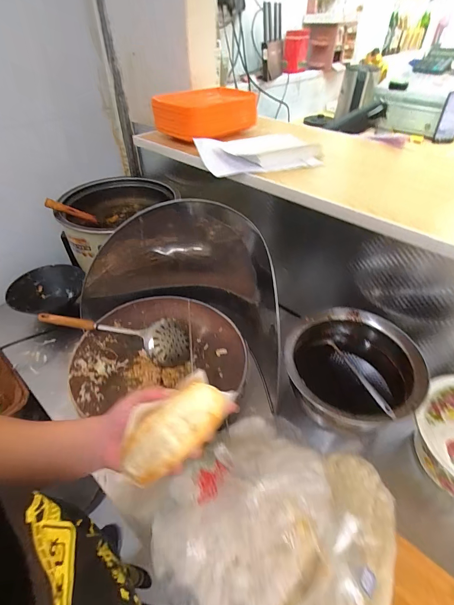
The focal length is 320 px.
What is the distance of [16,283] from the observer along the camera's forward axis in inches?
31.54

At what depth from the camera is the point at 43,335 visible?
2.557 feet

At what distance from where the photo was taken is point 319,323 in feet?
2.247

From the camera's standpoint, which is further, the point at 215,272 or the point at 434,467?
the point at 215,272

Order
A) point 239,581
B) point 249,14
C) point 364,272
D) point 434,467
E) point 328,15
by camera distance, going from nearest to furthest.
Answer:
point 239,581 → point 434,467 → point 364,272 → point 249,14 → point 328,15

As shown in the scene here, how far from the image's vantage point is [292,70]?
46.37 inches

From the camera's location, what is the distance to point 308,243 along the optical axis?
870 millimetres

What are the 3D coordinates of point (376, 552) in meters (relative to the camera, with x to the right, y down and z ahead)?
(0.210, 0.352, 0.447)

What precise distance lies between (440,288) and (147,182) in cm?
79.9

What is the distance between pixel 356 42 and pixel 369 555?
167.1 centimetres

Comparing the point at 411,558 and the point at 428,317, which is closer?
the point at 411,558

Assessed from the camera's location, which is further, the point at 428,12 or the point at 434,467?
the point at 428,12

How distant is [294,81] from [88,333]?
1150 millimetres

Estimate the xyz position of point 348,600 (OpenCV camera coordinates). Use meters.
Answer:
(0.150, 0.370, 0.395)

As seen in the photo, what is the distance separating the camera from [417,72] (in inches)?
43.97

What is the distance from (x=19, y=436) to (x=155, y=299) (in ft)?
1.537

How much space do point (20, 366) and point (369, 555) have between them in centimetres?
77.7

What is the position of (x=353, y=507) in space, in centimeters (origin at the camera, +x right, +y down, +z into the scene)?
(18.9, 30.8, 47.7)

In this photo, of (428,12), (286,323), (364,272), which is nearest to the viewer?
(286,323)

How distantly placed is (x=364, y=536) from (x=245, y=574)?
177 millimetres

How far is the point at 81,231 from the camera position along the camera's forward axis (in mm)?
735

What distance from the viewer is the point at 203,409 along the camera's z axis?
29.7 cm

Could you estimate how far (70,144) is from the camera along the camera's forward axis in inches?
30.98
